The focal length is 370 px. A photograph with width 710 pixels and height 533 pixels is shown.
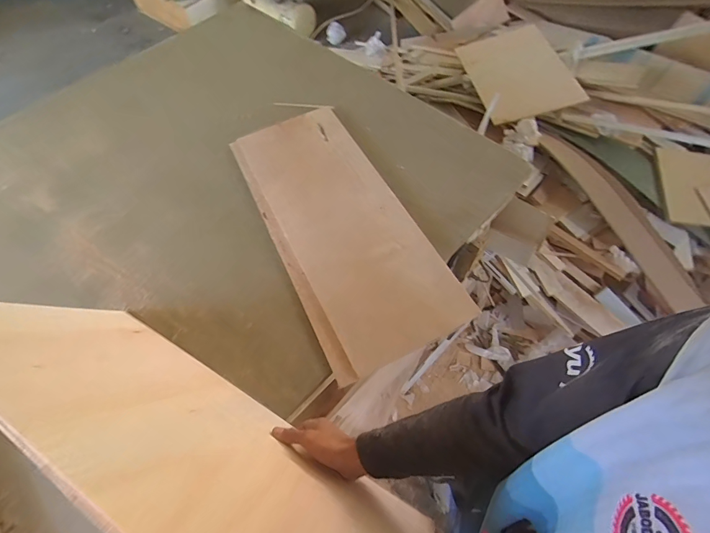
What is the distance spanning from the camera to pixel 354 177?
33.77 inches

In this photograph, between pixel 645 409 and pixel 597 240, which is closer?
pixel 645 409

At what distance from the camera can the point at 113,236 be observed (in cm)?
85.6

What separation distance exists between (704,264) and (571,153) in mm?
577

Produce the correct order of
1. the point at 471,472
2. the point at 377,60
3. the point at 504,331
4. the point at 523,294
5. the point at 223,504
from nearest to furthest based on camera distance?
1. the point at 223,504
2. the point at 471,472
3. the point at 523,294
4. the point at 504,331
5. the point at 377,60

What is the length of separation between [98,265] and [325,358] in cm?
55.5

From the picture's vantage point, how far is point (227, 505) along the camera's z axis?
383 millimetres

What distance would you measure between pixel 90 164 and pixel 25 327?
64.3cm

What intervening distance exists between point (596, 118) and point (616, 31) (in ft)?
2.323

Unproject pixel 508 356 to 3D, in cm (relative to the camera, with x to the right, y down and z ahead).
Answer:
(57.3, 33.5, 137.2)

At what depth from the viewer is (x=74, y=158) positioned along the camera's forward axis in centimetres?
100.6

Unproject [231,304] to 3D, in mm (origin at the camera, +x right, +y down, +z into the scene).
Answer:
(-254, 77, 757)

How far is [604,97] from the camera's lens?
134.1 centimetres

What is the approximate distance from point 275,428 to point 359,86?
43.62 inches

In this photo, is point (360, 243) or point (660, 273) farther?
point (660, 273)

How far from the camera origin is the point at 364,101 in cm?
117.3

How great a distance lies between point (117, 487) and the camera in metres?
0.338

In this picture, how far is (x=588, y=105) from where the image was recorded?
1324 mm

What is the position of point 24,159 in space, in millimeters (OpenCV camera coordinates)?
(-900, -290, 1001)

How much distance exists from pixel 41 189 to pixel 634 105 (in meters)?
1.861

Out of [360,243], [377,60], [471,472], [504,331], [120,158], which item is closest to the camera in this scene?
[471,472]

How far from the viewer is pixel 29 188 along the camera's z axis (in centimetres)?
94.7

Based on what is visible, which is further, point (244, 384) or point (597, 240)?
point (597, 240)
